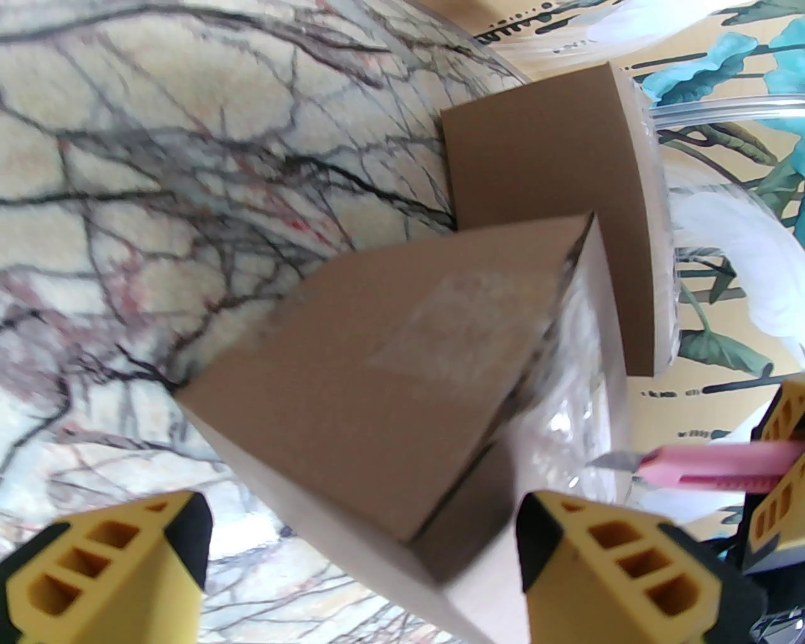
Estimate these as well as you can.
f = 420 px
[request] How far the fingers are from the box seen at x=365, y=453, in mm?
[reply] 13 millimetres
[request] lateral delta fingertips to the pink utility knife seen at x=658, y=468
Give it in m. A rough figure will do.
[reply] Right by 0.10 metres
